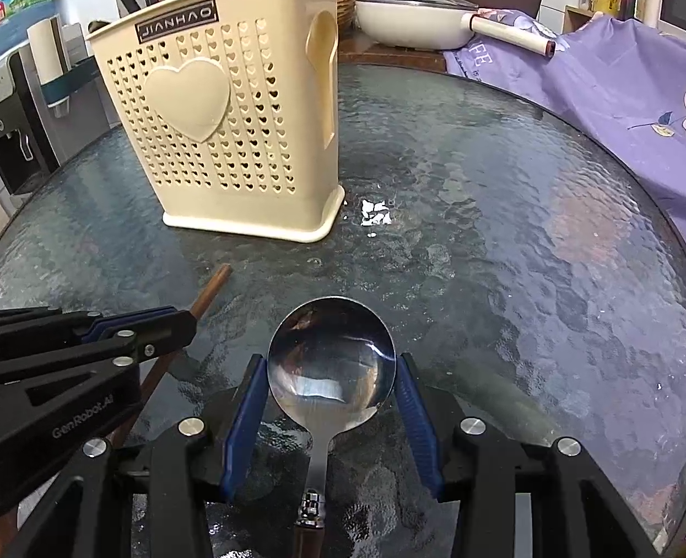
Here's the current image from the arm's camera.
Estimate depth: the steel spoon at [330, 359]. I need it in cm. Answer in a sentence.
In camera coordinates, the steel spoon at [330, 359] has a depth of 12.0 centimeters.

quick check: the spot at [315, 528] or the spot at [482, 238] closer to cam? Answer in a sentence.
In the comparison between the spot at [315, 528] and the spot at [482, 238], the closer to the camera is the spot at [315, 528].

Looking at this photo, what's the depth of the spot at [188, 10] in cm? Answer in a sentence.
Measured from the camera, the spot at [188, 10] is 10.7 centimeters away.

